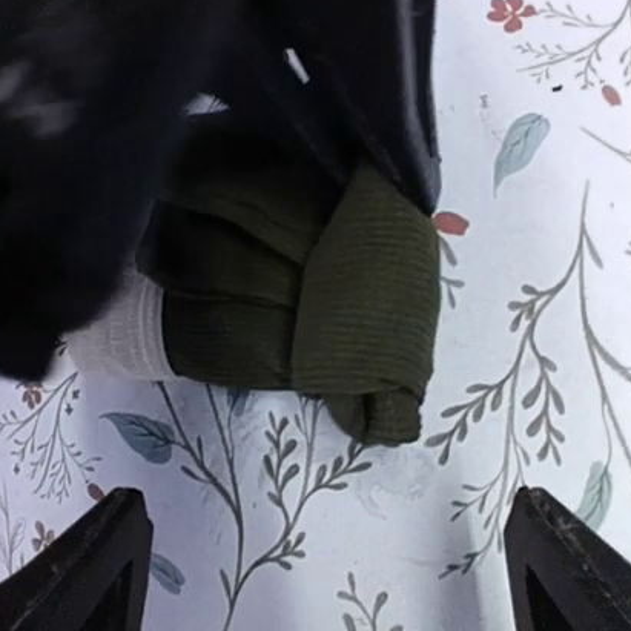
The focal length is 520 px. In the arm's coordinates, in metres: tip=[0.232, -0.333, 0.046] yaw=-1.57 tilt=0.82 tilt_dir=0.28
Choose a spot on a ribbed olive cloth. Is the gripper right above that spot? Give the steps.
Ribbed olive cloth: pixel (247, 231)
Where the gripper would land: (375, 494)
Gap right in the image ≈ -0.027 m
Gap up in the image ≈ 0.069 m
Image right, in the arm's axes = (cos(yaw), sin(yaw)) = (cos(-1.57), sin(-1.57)) = (0.001, -1.000)
Image up, in the arm's axes = (-sin(yaw), cos(yaw)) = (1.000, 0.001)
Move = gap right × image right + gap up × image up = -0.027 × (0.001, -1.000) + 0.069 × (1.000, 0.001) = (0.069, 0.027) m
New position = tip + move = (0.232, -0.333) + (0.069, 0.027) = (0.301, -0.306) m
Length of the move = √(0.069² + 0.027²) = 0.074 m
Lined up (within 0.02 m)? 0.074 ≥ 0.02, so no
